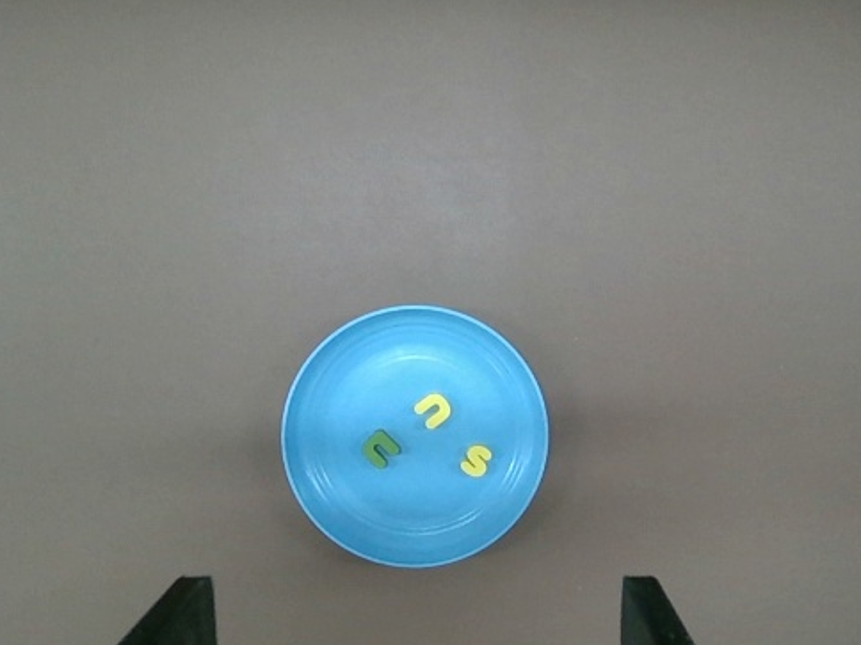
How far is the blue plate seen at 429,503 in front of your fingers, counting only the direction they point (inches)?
The approach depth from the fingertips to the blue plate seen at 429,503 is about 14.1 inches.

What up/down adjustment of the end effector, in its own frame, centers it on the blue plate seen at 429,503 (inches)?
For the arm to point straight at the blue plate seen at 429,503, its up/down shift in the end effector's frame is 4.1 inches down.

